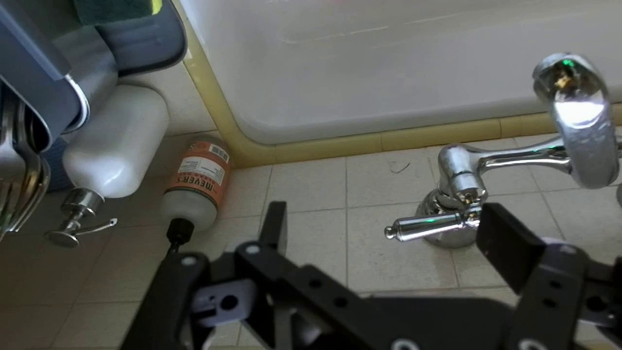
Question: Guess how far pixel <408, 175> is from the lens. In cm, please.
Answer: 45.2 cm.

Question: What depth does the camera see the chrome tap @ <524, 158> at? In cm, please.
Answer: 31.4 cm.

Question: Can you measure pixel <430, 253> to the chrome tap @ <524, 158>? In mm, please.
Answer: 130 mm.

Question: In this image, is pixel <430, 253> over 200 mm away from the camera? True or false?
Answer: True.

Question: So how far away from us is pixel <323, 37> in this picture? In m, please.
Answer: 0.544 m.

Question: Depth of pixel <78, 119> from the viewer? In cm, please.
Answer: 32.3 cm.

